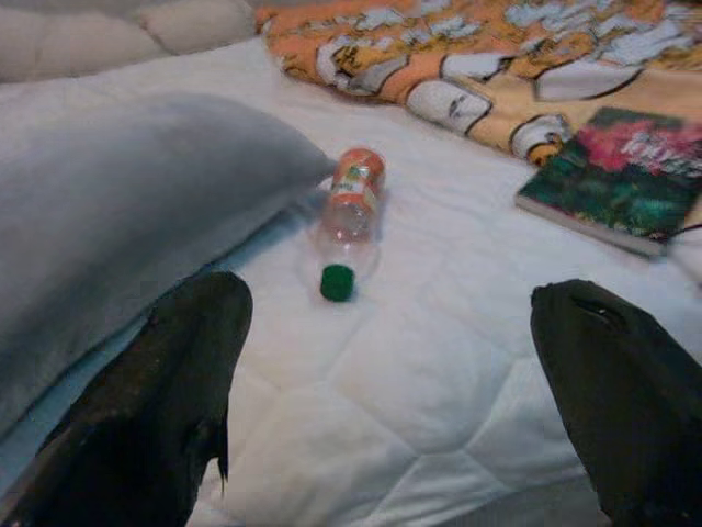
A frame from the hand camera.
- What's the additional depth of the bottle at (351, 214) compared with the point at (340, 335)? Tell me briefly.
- 6.4 centimeters behind.
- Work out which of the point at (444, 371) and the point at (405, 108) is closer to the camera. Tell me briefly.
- Closer: the point at (444, 371)
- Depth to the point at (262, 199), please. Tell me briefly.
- Roughly 41.4 centimeters.
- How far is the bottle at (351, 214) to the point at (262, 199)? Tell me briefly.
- 8.4 centimeters or so.
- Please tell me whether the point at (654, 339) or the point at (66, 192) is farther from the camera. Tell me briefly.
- The point at (66, 192), it's more distant.
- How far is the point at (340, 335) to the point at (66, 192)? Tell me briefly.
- approx 22.2 centimeters
